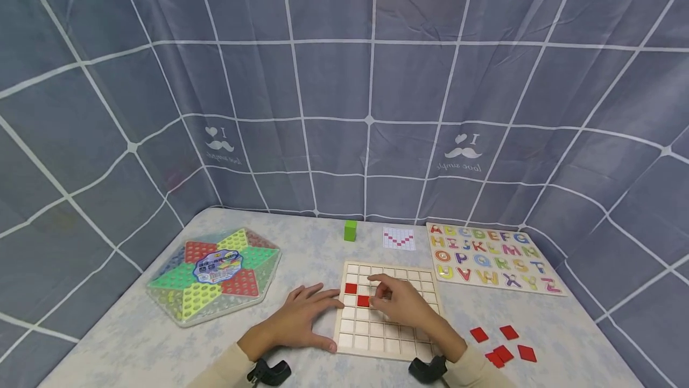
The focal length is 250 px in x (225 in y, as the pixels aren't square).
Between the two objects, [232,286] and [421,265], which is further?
[421,265]

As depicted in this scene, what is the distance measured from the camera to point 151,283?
1.823 ft

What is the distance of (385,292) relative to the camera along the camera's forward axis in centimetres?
55.0

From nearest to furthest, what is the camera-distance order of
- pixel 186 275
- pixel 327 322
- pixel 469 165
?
1. pixel 327 322
2. pixel 186 275
3. pixel 469 165

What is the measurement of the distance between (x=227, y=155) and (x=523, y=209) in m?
0.83

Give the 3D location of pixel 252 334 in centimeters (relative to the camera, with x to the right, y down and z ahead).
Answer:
(-16.2, 26.4, 42.9)

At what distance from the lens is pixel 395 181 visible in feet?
2.19

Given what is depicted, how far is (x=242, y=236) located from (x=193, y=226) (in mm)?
168

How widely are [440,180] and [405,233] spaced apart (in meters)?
0.20

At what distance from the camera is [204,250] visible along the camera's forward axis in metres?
0.64

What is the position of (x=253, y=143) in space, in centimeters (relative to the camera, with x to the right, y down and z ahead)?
(-23.3, -13.8, 62.4)

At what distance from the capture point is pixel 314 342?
45.3 centimetres

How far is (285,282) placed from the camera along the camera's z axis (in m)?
0.58

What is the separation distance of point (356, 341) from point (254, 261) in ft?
1.00

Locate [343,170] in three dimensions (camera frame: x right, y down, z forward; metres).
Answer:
(-0.011, -0.067, 0.670)

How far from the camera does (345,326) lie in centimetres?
50.1

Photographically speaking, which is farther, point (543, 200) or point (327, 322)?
point (543, 200)

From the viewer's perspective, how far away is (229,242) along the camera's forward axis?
66.3cm

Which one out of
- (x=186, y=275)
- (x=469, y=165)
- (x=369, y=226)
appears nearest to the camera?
(x=186, y=275)

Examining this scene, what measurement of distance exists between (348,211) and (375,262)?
0.643ft

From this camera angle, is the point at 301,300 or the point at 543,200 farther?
the point at 543,200

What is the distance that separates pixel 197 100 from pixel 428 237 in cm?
71.1

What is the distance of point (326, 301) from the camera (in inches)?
20.24
